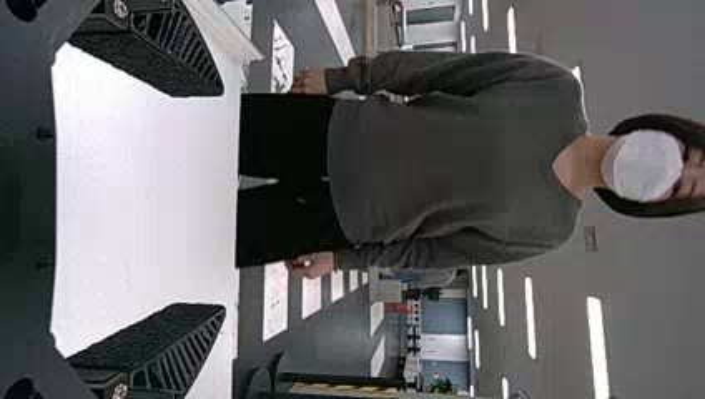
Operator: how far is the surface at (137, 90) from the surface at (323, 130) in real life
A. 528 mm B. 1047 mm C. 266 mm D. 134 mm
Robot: A
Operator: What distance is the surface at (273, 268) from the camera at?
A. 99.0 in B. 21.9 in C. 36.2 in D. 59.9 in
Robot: A
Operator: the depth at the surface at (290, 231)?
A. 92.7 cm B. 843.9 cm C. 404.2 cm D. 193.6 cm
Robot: A
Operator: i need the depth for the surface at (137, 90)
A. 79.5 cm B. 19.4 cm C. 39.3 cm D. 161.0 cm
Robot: C
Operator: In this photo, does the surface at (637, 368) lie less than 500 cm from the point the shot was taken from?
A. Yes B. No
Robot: A
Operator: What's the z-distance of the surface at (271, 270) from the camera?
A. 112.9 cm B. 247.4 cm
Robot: B
